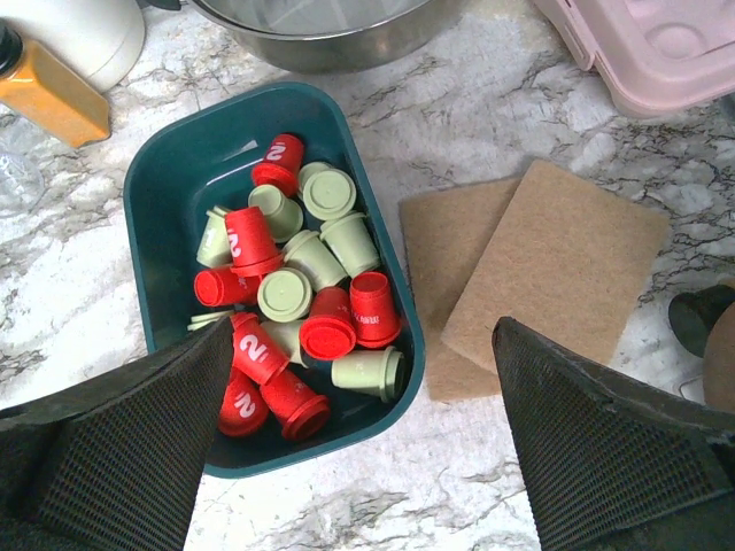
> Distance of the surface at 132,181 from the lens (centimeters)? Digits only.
31.3
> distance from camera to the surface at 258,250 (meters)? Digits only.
0.291
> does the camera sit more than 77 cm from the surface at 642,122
no
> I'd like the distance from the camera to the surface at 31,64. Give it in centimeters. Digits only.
33.3
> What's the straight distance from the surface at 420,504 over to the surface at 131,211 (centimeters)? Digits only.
27.4
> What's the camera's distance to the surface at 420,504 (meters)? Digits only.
0.291
